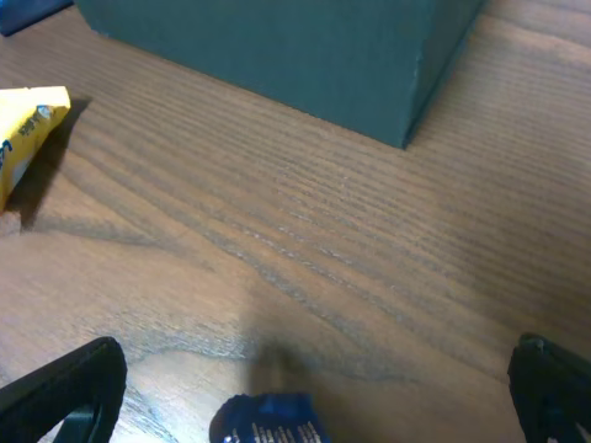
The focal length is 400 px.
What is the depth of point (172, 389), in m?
0.143
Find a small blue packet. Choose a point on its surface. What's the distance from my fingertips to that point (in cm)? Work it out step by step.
Where the fingertips would meet: pixel (313, 366), depth ≈ 9.5 cm
Small blue packet: pixel (270, 417), depth ≈ 11.9 cm
Ahead = object depth - fingertip depth = 11.9 - 9.5 = 2.4 cm
Right of the fingertips ≈ -1.3 cm
Down from the fingertips ≈ 2.4 cm
Distance = √(ahead² + right² + down²) = √(2.4² + (-1.3)² + 2.4²) = 3.6 cm
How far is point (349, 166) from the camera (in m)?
0.183
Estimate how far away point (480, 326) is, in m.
0.146
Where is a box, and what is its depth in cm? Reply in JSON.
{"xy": [349, 59], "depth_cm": 15.4}
